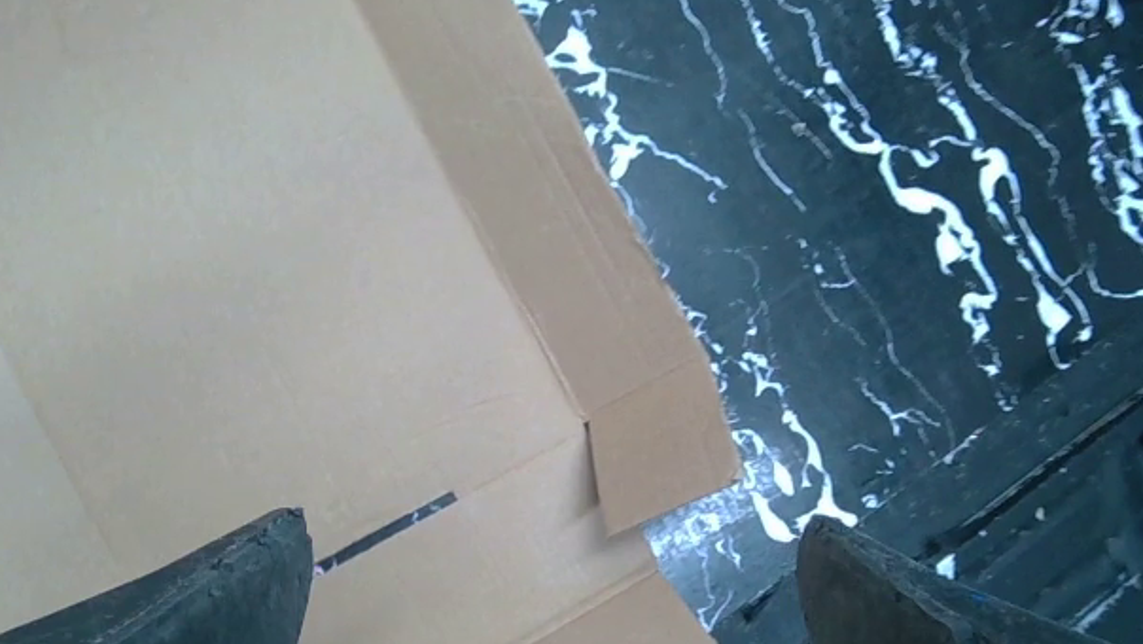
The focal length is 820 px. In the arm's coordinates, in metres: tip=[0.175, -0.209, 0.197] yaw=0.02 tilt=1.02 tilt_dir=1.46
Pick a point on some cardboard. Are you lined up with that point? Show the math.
Cardboard: at (220, 271)
Where the gripper would land if lowered straight down: (461, 539)
Offset right in the picture: about -0.097 m
Offset up in the picture: about 0.103 m
Picture right, in the arm's axes = (cos(yaw), sin(yaw)) = (cos(0.02), sin(0.02)) = (1.000, 0.020)
Picture up, in the arm's axes = (-sin(yaw), cos(yaw)) = (-0.020, 1.000)
Move = offset right * picture right + offset up * picture up = -0.097 * (1.000, 0.020) + 0.103 * (-0.020, 1.000) = (-0.099, 0.101) m
Goal = tip + move = (0.175, -0.209) + (-0.099, 0.101) = (0.076, -0.108) m
Length of the move = sqrt((-0.099)^2 + 0.101^2) = 0.141 m
Lined up (within 0.02 m)? 0.141 >= 0.02, so no
